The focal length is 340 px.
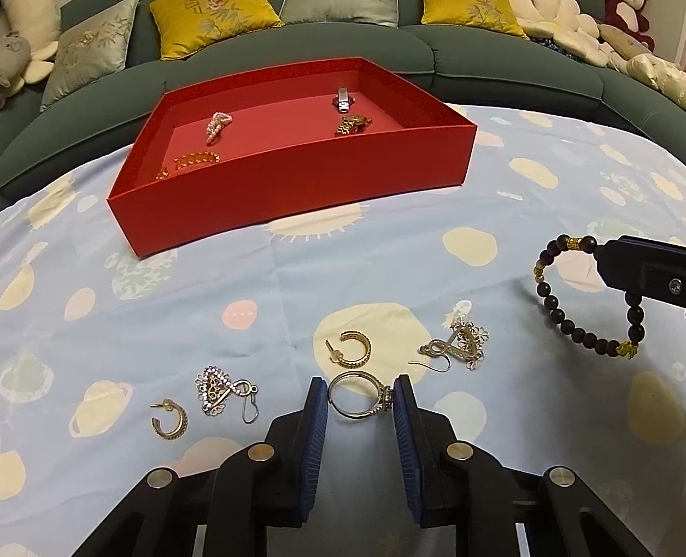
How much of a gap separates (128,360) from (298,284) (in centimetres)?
10.3

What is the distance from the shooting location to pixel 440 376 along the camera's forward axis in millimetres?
141

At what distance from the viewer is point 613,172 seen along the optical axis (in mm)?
276

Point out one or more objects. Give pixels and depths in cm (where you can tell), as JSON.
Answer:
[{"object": "crystal triangle earring", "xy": [219, 392], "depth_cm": 13.9}, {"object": "silver drop earring", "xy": [457, 348], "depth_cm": 15.0}, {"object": "silver ring", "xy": [358, 403]}, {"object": "gold hoop earring", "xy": [353, 349]}, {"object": "red tray", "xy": [306, 195], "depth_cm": 20.8}]

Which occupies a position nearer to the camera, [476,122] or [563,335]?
[563,335]

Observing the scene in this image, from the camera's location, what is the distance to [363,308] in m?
0.167

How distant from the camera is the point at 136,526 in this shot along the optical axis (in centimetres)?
4.7

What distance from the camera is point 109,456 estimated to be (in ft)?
0.377

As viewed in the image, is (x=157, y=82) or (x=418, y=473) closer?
(x=418, y=473)

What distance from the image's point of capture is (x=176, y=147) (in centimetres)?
30.4

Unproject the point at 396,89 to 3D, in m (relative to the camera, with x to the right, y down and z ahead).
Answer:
(0.049, -0.187, 0.294)

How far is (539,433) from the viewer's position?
11.8 centimetres

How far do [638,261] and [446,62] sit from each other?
35.64 inches

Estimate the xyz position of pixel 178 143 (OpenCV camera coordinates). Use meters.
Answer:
(-0.175, -0.145, 0.310)

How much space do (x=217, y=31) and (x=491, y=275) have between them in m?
1.157

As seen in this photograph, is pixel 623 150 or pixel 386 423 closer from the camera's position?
pixel 386 423

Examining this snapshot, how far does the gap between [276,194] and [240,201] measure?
0.022 meters

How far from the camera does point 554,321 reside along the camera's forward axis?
156 mm
